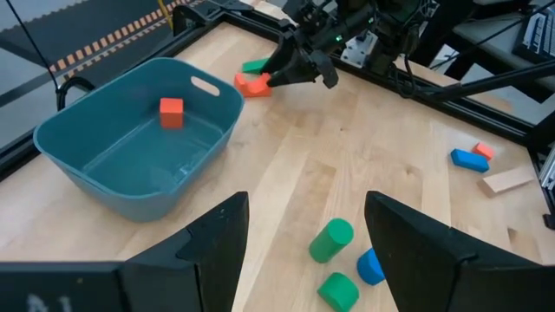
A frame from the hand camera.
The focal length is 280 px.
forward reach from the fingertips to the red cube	11.3 in
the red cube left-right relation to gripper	left
